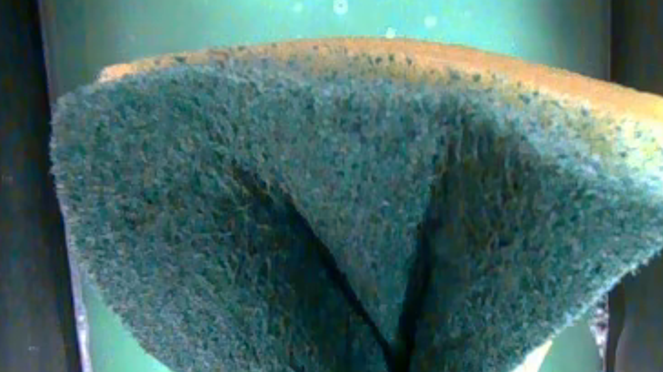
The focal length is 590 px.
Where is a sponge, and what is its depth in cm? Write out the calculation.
Position in the image: (359, 206)
Endpoints: (196, 52), (545, 340)
Size in pixels = sqrt((545 - 196)^2 + (340 - 52)^2) = 452 px
Physical size ≈ 5.0 cm
Depth = focal length * physical size / size in pixels = 590 * 5.0 / 452 = 6.5 cm
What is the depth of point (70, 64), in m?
0.183
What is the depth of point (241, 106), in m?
0.063
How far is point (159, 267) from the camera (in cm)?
6.9
